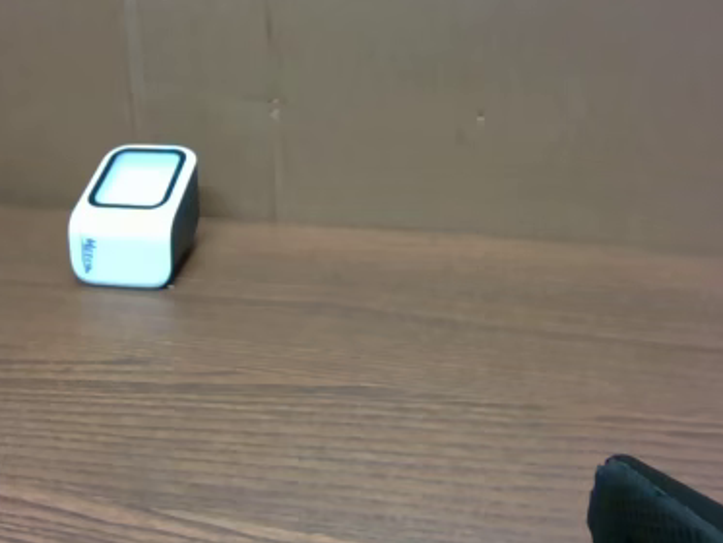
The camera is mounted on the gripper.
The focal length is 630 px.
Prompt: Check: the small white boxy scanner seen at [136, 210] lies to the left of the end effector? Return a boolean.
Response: True

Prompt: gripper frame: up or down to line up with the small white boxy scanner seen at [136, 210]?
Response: It's down in the gripper's frame.

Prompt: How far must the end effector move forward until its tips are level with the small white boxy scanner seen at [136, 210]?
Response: 41.4 cm more.

